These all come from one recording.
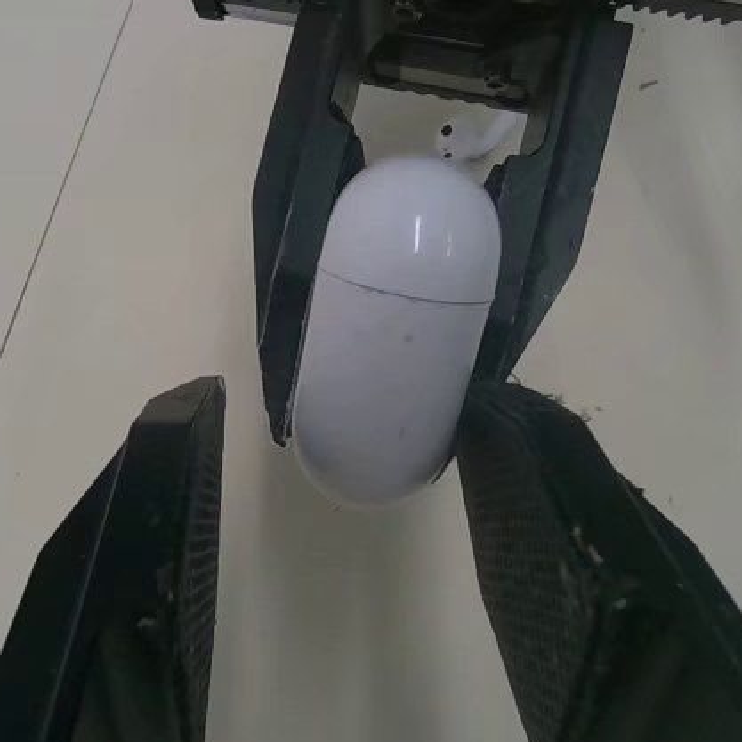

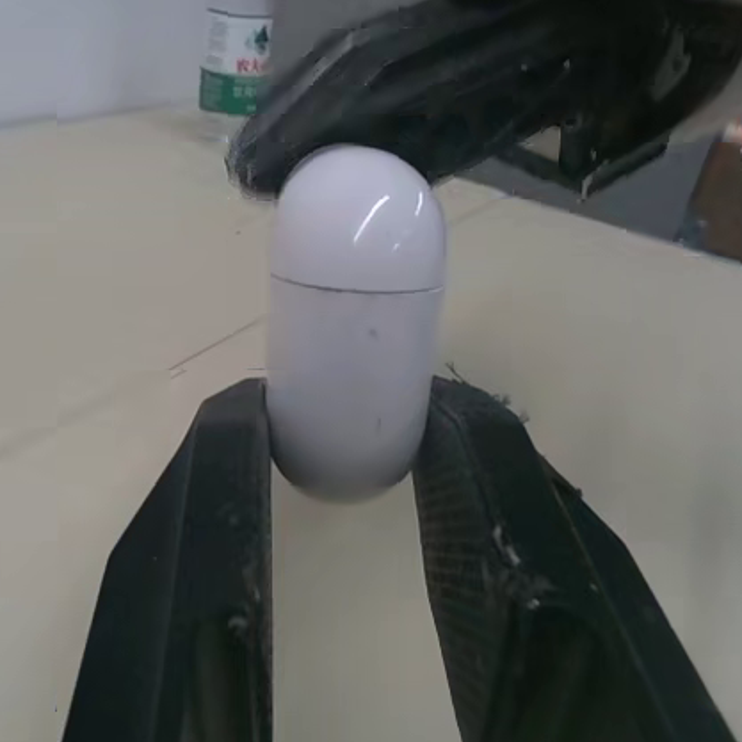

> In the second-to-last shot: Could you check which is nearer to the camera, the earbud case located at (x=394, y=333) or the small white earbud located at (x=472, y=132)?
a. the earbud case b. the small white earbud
a. the earbud case
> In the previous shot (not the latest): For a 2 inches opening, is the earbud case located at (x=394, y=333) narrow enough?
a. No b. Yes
b. Yes
